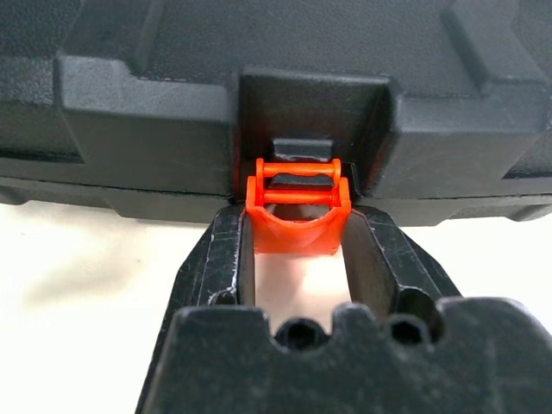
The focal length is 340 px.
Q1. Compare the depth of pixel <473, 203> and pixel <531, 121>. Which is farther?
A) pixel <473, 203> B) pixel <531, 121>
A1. A

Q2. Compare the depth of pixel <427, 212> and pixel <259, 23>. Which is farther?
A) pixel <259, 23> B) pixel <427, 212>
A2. B

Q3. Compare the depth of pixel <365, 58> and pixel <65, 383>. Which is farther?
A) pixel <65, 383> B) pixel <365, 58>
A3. A

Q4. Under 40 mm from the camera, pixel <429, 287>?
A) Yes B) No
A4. B

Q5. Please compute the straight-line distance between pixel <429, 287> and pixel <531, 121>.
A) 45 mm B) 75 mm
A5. A

